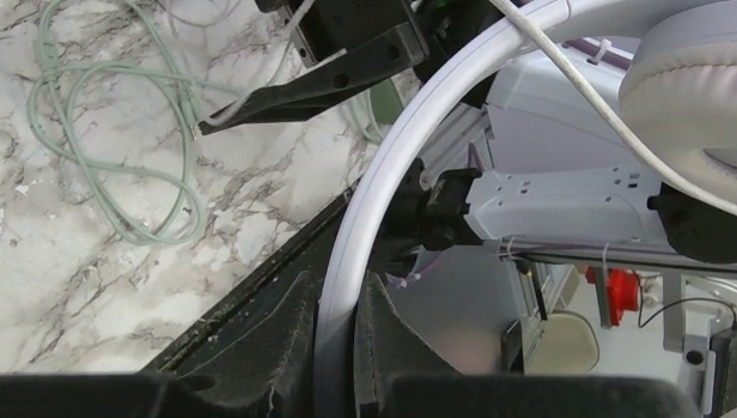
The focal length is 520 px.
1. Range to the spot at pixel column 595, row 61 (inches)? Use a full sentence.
Seen from the camera, the spot at pixel column 595, row 61 lies at a depth of 14.4 in.
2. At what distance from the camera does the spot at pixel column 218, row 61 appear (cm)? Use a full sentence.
The spot at pixel column 218, row 61 lies at roughly 48.6 cm from the camera.
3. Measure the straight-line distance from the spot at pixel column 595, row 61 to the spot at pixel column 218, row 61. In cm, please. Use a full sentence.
A string stretched from the spot at pixel column 595, row 61 to the spot at pixel column 218, row 61 would measure 32.6 cm.
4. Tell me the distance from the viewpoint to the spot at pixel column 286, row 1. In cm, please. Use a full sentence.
In camera coordinates, the spot at pixel column 286, row 1 has a depth of 31.3 cm.
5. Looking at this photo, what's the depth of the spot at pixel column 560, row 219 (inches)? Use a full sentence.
The estimated depth of the spot at pixel column 560, row 219 from the camera is 19.5 in.
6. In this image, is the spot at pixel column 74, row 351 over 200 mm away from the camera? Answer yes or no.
yes
